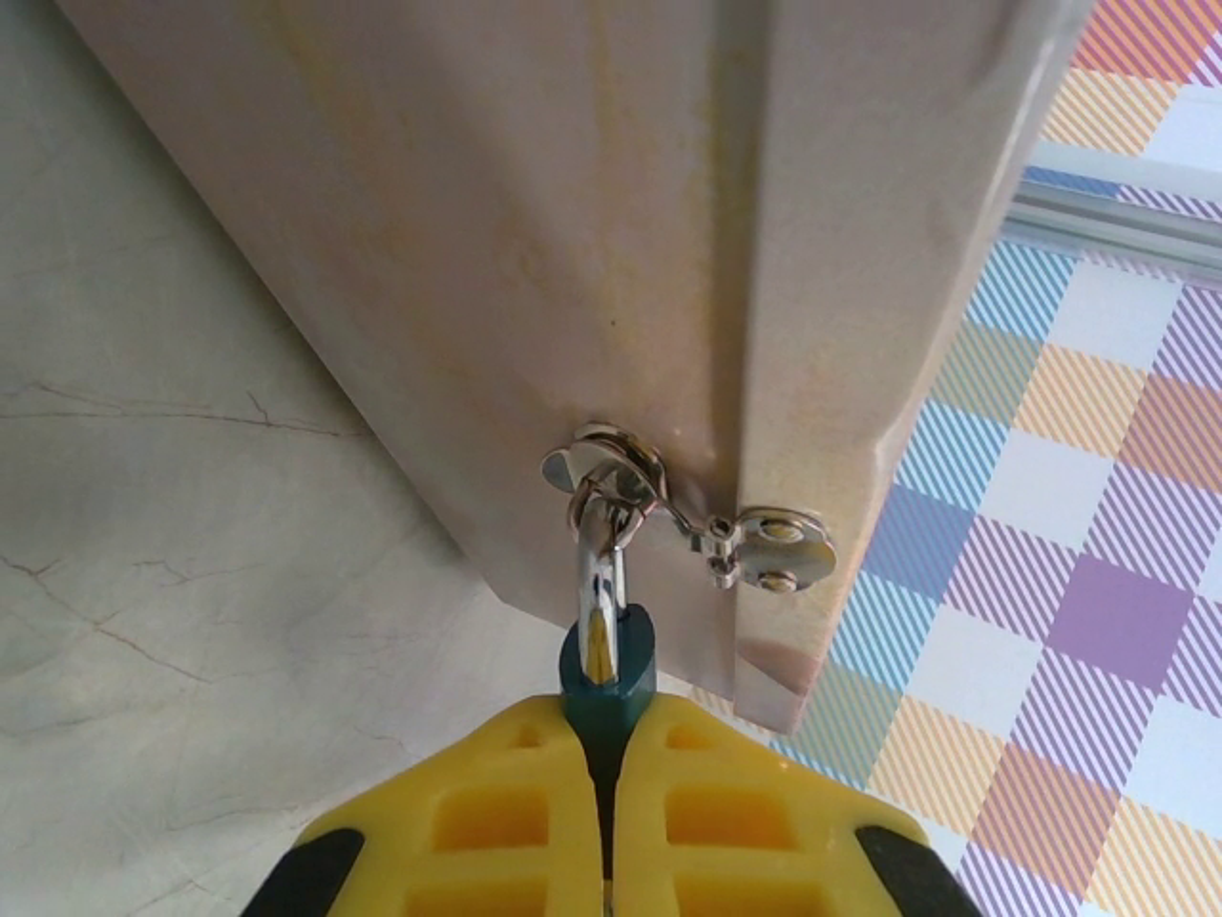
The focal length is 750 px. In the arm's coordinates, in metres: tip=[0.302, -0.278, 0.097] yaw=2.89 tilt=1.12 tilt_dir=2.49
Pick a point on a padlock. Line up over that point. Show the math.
Padlock: pixel (608, 669)
Going straight down, the gripper lands at: (173, 523)
Offset right in the picture ≈ 0.003 m
Offset up in the picture ≈ 0.014 m (measured in the arm's xy plane; from this camera angle, the point appears below the landing spot)
Picture right, in the arm's axes = (cos(yaw), sin(yaw)) = (cos(2.89), sin(2.89)) = (-0.969, 0.249)
Picture up, in the arm's axes = (-sin(yaw), cos(yaw)) = (-0.249, -0.969)
Move = offset right * picture right + offset up * picture up = 0.003 * (-0.969, 0.249) + 0.014 * (-0.249, -0.969) = (-0.006, -0.013) m
New position = tip + move = (0.302, -0.278) + (-0.006, -0.013) = (0.296, -0.291) m
Length of the move = sqrt((-0.006)^2 + (-0.013)^2) = 0.014 m
Lined up to begin with (within 0.02 m)? 0.014 < 0.02, so yes
